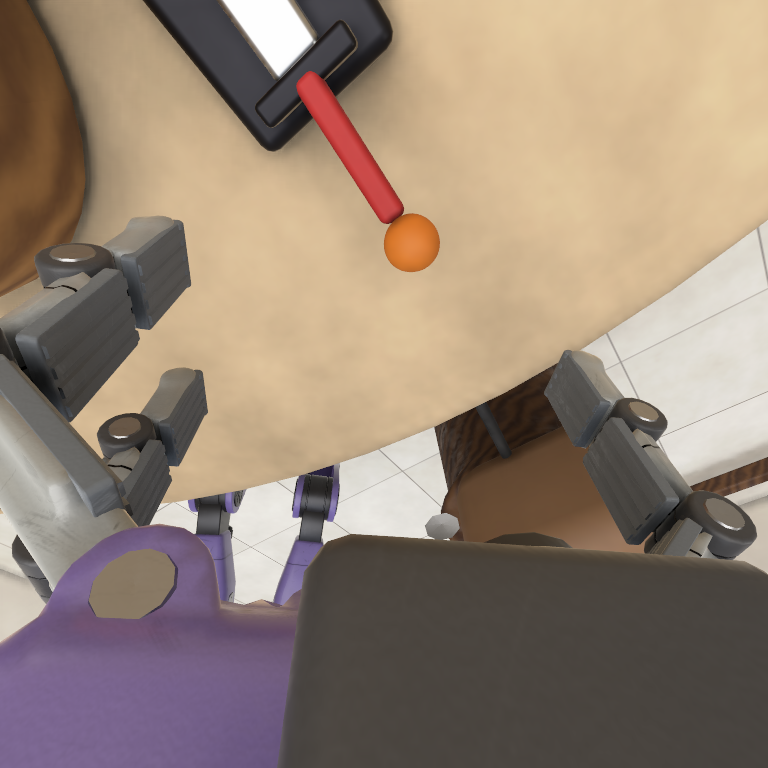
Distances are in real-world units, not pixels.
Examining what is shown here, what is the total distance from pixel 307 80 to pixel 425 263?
0.096 metres

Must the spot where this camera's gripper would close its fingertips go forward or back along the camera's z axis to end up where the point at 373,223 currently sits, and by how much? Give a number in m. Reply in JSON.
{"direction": "forward", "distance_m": 0.123}

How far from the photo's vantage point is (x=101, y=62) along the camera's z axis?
0.224m

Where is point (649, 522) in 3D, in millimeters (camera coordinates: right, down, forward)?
(67, 35, 108)

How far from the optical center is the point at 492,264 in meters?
0.295

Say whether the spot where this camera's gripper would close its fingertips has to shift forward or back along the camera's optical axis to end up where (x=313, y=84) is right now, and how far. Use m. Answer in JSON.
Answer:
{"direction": "forward", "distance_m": 0.038}

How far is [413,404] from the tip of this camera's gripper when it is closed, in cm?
22.1

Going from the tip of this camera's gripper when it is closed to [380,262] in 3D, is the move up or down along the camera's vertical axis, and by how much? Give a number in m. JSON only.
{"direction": "up", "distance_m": 0.071}

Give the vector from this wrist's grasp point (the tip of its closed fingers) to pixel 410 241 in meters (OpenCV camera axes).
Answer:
(0.013, -0.055, 0.047)

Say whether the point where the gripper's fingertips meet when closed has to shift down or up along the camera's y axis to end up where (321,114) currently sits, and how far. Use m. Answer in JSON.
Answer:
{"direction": "up", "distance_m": 0.111}

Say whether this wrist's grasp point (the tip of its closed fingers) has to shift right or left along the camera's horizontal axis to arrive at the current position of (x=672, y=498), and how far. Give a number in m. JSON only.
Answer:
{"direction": "right", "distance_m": 0.070}

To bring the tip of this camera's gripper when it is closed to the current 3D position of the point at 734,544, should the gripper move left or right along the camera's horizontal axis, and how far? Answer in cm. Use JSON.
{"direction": "right", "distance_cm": 7.8}

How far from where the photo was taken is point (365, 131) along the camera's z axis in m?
0.246

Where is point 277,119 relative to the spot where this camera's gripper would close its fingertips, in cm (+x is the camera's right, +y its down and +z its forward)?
(-5.0, -11.3, 4.9)

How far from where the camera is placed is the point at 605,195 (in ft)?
0.883

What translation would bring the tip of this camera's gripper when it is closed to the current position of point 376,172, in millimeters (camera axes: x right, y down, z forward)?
(-3, -87, 47)

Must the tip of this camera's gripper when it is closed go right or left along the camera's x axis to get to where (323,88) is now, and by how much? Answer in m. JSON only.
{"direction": "left", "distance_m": 0.027}

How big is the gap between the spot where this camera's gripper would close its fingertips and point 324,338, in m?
0.183

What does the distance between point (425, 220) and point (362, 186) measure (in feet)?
0.111
